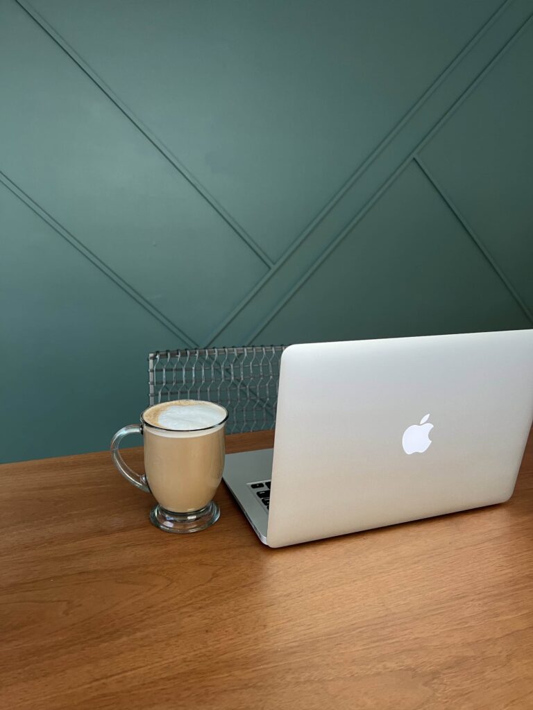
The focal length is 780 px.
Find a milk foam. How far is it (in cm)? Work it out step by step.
Location: (184, 415)
Endpoints: (143, 415), (224, 414)
Size in the image = sqrt((224 - 143)^2 + (415 - 414)^2) = 81 px
True size: about 8.6 cm
Distance = focal length * true size / size in the image = 780 * 8.6 / 81 = 82.8 cm
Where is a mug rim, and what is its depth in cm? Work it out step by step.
Location: (184, 430)
Endpoints: (141, 419), (229, 415)
Size in the image = sqrt((229 - 141)^2 + (419 - 415)^2) = 88 px
True size: about 9.0 cm
Distance = focal length * true size / size in the image = 780 * 9.0 / 88 = 79.8 cm
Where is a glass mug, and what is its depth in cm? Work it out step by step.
Location: (179, 462)
Endpoints: (176, 401), (182, 532)
Size in the image = sqrt((182 - 176)^2 + (532 - 401)^2) = 131 px
True size: about 13.5 cm
Distance = focal length * true size / size in the image = 780 * 13.5 / 131 = 80.4 cm
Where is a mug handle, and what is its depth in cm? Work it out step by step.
Location: (121, 461)
Endpoints: (120, 429), (136, 487)
Size in the image = sqrt((136 - 120)^2 + (487 - 429)^2) = 60 px
True size: about 6.4 cm
Distance = focal length * true size / size in the image = 780 * 6.4 / 60 = 83.2 cm
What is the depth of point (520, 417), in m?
0.84
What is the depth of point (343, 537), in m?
0.81
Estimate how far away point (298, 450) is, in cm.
73.9
